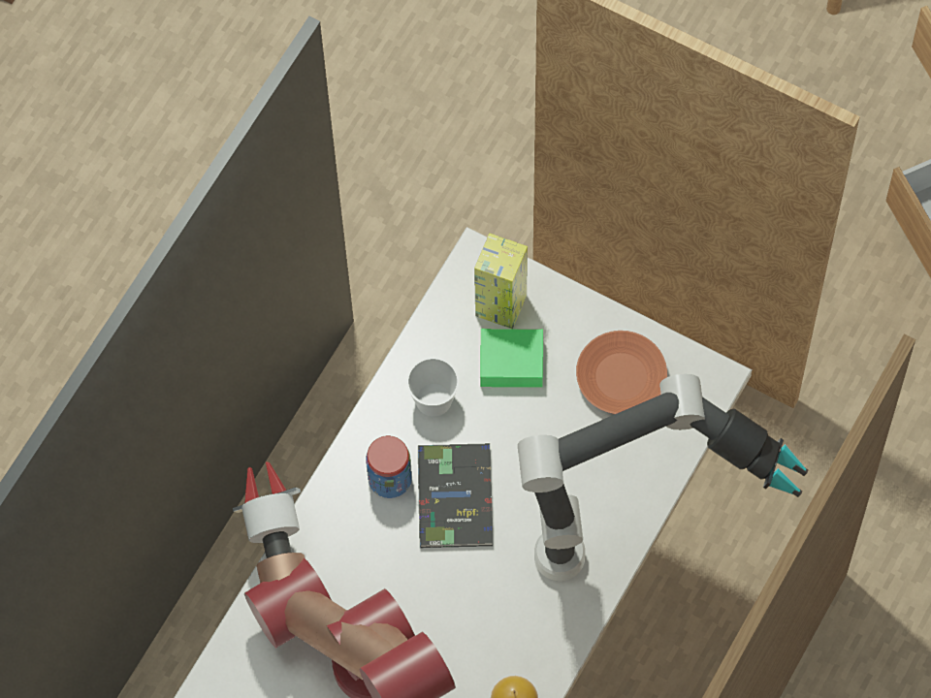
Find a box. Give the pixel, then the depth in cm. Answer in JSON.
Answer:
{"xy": [500, 280], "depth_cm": 505.2}

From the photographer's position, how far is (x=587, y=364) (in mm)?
5169

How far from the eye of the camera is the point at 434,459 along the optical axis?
5107 mm

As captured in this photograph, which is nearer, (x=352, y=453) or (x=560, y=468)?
(x=560, y=468)

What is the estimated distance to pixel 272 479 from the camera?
16.331 feet

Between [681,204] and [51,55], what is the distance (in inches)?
57.92

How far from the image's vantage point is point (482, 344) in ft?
16.914

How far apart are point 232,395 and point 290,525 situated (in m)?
0.569

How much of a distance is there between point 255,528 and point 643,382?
0.697m

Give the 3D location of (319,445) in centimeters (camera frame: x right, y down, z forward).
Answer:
(-27.1, 17.9, 588.4)

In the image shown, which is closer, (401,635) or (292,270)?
(401,635)

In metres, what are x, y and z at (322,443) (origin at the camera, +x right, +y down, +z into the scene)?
(-0.266, 0.176, 5.885)

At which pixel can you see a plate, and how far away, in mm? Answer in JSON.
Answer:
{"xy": [620, 370], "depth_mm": 5175}

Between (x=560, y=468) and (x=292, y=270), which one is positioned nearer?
(x=560, y=468)

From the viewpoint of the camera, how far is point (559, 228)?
5757mm

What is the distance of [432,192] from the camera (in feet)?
19.976

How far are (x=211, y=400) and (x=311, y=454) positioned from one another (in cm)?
54.7

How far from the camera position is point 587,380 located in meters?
5.159

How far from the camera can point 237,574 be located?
18.979 ft
